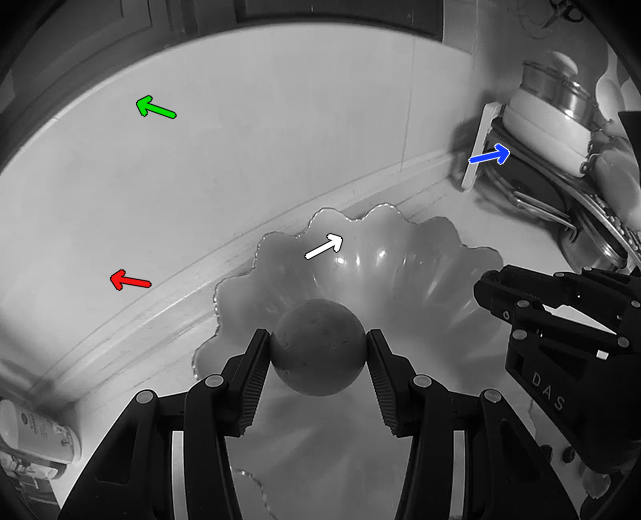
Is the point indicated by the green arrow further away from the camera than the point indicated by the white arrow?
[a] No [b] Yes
a
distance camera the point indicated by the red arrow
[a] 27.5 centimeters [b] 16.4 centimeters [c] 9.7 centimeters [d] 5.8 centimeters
b
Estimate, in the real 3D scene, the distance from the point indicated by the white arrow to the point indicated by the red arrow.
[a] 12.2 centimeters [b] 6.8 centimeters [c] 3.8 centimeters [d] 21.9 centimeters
d
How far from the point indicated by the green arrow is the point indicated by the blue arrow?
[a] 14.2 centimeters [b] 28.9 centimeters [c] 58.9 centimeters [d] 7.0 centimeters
c
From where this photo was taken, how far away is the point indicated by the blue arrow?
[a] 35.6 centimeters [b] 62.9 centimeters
a
